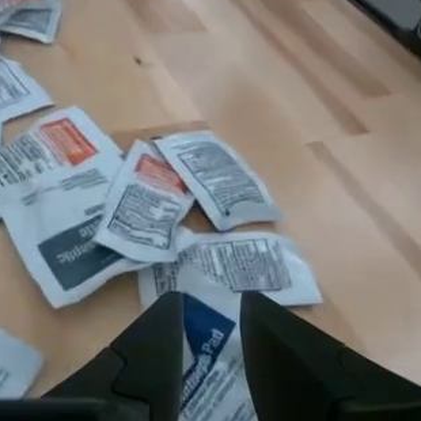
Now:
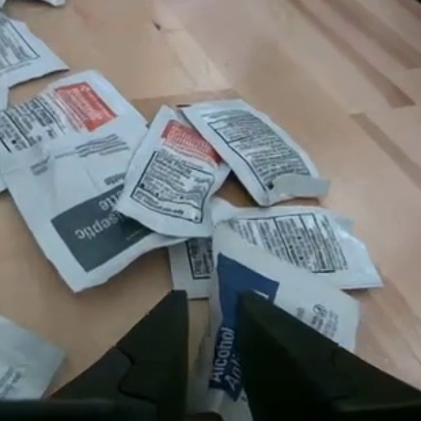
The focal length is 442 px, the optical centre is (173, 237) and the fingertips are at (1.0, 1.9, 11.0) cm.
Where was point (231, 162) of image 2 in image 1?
[195, 191]
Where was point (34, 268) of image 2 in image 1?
[22, 286]
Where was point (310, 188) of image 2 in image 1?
[264, 214]
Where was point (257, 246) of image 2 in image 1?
[214, 269]
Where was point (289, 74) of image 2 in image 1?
[256, 104]
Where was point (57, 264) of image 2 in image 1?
[41, 283]
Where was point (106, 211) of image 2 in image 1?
[85, 238]
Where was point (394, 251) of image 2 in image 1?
[335, 270]
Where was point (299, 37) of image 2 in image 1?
[267, 67]
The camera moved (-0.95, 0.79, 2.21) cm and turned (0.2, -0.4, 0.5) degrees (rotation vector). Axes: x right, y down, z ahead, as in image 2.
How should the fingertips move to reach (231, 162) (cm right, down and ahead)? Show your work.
Same point in image 1: (195, 191)
Lens distortion: small
Corrected for the turn = (195, 191) rotated by (-0.2, 0.4, -0.5) degrees = (198, 192)
Shift in x = 198 - 231 = -33 px
Pixels from centre = 198 - 173 = 25 px
Depth = (focal length * move right - pixels from centre * move ahead) / shift = (442 * (-0.95) - 25 * 2.21) / (-33) = (-419.9 - 55.25) / (-33) = -475.15 / (-33) = 14.4 cm
Right of the camera = (x - centre x) * depth / focal length = (231 - 173) * 14.4 / 442 = 1.9 cm
Down from the camera = (y - centre y) * depth / focal length = (162 - 237) * 14.4 / 442 = -2.4 cm
Offset = (right, down, depth) - fingertips = (1.9, -2.4, 14.4) - (1.0, 1.9, 11.0) = (0.9, -4.3, 3.4) cm
Would the fingertips close on that exact spot? no
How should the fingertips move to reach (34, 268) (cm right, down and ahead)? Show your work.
Same point in image 1: (22, 286)
Lens distortion: small
Corrected for the turn = (22, 286) rotated by (-0.2, 0.4, -0.5) degrees = (26, 289)
Shift in y = 289 - 268 = 21 px
Pixels from centre = 289 - 237 = 52 px
Depth = (focal length * move down - pixels from centre * move ahead) / shift = (442 * 0.79 - 52 * 2.21) / 21 = (349.18 - 114.92) / 21 = 234.26 / 21 = 11.2 cm
Right of the camera = (x - centre x) * depth / focal length = (34 - 173) * 11.2 / 442 = -3.5 cm
Down from the camera = (y - centre y) * depth / focal length = (268 - 237) * 11.2 / 442 = 0.8 cm
Offset = (right, down, depth) - fingertips = (-3.5, 0.8, 11.2) - (1.0, 1.9, 11.0) = (-4.5, -1.1, 0.2) cm
Would the fingertips close on that exact spot? maybe
